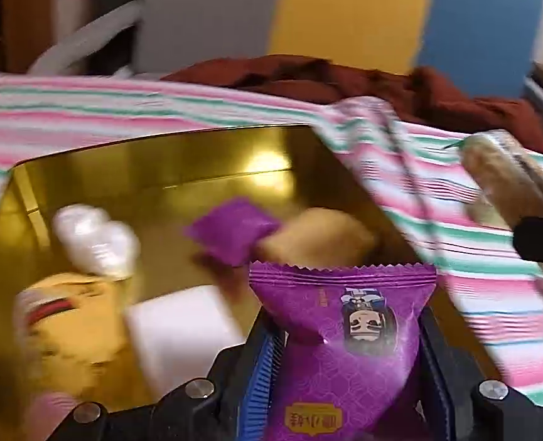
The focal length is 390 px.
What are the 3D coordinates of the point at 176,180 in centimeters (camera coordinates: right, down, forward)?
(-8.6, -3.5, 34.0)

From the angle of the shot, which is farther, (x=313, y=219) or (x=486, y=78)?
(x=486, y=78)

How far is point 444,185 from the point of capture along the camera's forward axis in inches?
15.50

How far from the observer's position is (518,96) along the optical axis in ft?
3.058

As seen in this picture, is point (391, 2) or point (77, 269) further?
point (391, 2)

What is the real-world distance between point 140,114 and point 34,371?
335 mm

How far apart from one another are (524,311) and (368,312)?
0.260m

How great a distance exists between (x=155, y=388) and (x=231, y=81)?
57.3 centimetres

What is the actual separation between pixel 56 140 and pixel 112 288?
24.6cm

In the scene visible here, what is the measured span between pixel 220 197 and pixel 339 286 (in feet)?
0.774

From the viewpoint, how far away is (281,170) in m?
0.368

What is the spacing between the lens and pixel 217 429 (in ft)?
0.244

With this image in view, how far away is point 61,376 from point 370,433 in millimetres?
160

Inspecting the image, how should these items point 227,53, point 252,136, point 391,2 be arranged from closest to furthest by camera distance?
point 252,136 → point 391,2 → point 227,53

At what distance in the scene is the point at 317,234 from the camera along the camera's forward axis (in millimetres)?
264

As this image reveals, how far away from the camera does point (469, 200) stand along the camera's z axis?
1.272ft

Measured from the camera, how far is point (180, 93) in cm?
47.9

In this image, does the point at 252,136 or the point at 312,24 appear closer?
the point at 252,136

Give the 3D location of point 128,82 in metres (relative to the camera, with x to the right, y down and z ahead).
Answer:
(-0.207, -0.188, 0.495)

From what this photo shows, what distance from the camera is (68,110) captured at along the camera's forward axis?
1.416ft

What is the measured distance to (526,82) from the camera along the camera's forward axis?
2.987ft

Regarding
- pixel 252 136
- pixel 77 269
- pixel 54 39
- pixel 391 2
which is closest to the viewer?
pixel 77 269

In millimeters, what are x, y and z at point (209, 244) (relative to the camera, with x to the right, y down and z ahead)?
(-44, 17, 269)
